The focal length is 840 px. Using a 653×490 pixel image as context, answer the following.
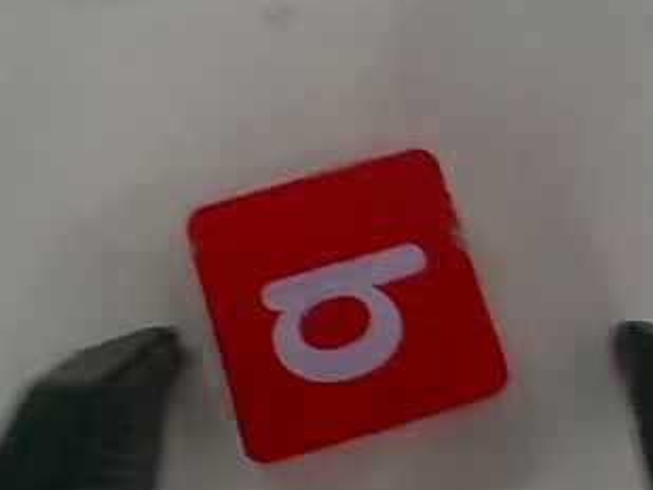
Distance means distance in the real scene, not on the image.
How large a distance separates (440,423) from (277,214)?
0.04 metres

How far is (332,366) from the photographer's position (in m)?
0.10

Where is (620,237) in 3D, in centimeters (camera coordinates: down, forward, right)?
(-0.1, 12.0, 4.3)

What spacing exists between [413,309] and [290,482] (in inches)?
1.17

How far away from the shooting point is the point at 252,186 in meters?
0.12

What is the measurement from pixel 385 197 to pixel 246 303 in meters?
0.02

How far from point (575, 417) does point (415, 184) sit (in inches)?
1.54

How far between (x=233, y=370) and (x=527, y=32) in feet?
0.22

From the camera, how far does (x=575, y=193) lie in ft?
0.40

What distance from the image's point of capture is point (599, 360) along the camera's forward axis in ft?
0.38

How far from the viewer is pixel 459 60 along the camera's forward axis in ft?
0.41

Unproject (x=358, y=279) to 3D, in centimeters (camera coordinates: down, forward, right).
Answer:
(0.4, 10.5, 0.4)

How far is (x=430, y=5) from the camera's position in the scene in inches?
4.93

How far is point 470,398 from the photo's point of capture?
102mm

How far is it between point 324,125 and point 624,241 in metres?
0.05

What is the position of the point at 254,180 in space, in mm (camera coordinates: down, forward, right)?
(-9, 122, -10)

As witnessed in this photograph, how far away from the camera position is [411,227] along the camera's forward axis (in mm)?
107

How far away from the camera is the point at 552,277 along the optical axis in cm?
11.8
